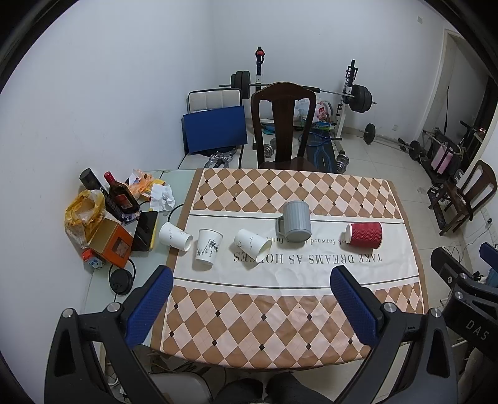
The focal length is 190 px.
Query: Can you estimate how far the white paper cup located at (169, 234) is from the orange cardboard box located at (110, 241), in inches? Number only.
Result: 7.6
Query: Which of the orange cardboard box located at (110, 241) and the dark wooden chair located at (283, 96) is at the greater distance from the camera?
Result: dark wooden chair
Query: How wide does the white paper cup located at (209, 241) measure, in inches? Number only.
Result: 2.4
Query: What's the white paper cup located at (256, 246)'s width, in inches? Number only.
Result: 2.3
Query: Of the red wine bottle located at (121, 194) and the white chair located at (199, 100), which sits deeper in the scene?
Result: white chair
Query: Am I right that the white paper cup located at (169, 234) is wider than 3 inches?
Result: No.
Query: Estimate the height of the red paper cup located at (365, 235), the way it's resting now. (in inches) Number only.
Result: 3.2
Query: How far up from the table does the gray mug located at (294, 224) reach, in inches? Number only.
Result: 3.2
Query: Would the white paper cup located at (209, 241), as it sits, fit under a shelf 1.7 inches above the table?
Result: No.
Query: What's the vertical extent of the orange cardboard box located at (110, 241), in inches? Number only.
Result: 4.8
